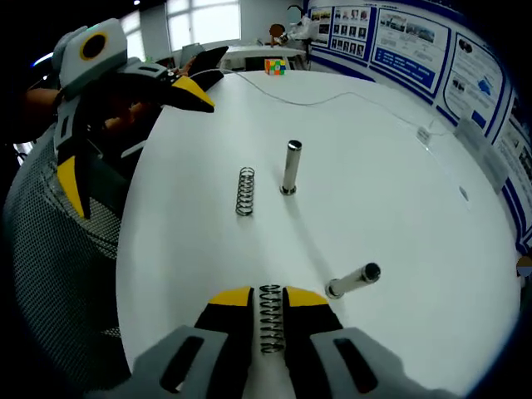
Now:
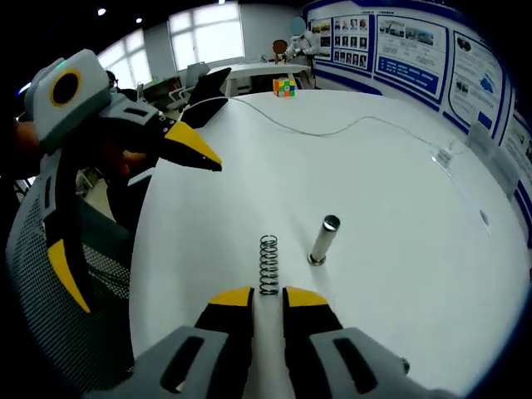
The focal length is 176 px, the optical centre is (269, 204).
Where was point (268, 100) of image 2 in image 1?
[259, 76]
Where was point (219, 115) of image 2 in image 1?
[213, 86]
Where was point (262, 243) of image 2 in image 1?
[241, 175]
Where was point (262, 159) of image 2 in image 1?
[249, 118]
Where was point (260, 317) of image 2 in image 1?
[238, 233]
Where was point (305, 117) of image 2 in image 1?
[292, 90]
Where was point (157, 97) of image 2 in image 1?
hidden
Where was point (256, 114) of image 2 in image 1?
[247, 84]
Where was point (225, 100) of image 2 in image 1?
[220, 74]
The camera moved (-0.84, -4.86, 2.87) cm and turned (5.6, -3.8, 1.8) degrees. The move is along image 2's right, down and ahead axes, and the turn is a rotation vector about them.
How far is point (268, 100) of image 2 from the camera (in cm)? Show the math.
In image 1: (259, 76)
Lens distortion: too large to triangulate
Depth ~ 45.9 cm
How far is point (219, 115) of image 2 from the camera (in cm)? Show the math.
In image 1: (213, 86)
Lens distortion: too large to triangulate
Depth ~ 39.2 cm
